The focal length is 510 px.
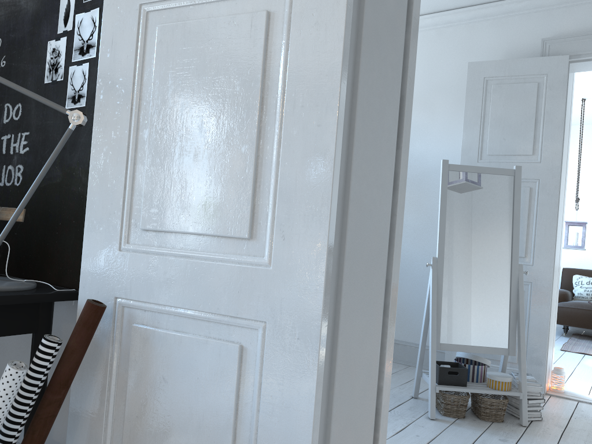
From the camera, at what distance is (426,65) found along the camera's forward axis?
13.7ft

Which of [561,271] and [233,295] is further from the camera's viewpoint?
[561,271]

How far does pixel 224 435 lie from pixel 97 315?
1.31ft

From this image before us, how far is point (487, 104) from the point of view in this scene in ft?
12.3

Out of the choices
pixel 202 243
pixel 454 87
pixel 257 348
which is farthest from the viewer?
pixel 454 87

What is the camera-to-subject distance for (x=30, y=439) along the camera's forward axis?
3.81ft

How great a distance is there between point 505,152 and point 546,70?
2.02 ft

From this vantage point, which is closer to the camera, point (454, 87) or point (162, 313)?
point (162, 313)

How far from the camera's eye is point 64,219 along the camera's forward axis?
1559 mm

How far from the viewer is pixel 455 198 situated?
3.10 m

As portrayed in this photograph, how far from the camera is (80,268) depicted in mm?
1500

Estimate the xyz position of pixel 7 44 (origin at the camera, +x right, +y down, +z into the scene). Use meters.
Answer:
(-1.02, -0.66, 1.82)

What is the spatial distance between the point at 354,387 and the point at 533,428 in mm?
2181

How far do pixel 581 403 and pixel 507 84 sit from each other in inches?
88.7

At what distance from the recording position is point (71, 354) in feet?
3.86

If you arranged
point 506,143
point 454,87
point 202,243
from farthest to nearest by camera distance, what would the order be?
point 454,87, point 506,143, point 202,243

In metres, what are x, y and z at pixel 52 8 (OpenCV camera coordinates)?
(-0.79, -0.73, 1.67)

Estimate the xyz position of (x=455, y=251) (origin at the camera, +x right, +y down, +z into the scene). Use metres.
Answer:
(0.96, 0.12, 3.07)

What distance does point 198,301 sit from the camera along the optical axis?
1139 mm

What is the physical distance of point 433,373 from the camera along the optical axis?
290 centimetres

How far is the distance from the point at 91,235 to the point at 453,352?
3101 mm

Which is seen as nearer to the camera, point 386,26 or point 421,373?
point 386,26

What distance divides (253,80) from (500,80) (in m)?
3.13
